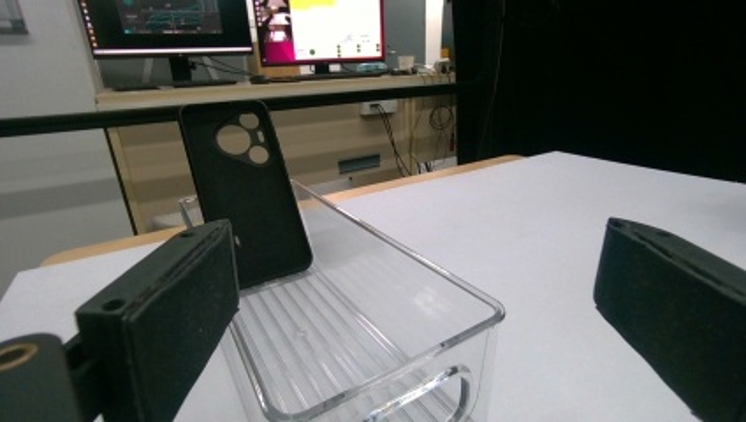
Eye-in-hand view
- the black phone case at column 231, row 143 width (real): 0.08m
- the black phone case at column 231, row 143 estimated length: 0.16m
- the tray at column 363, row 333 z distance from camera: 0.26m
